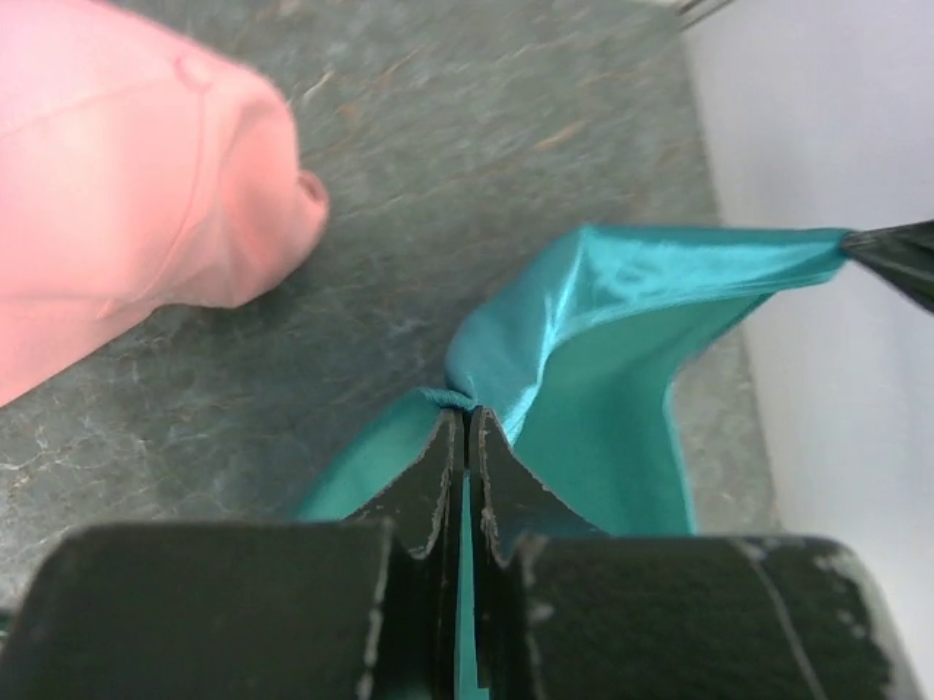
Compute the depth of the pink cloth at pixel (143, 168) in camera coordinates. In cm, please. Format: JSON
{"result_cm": 24.7}

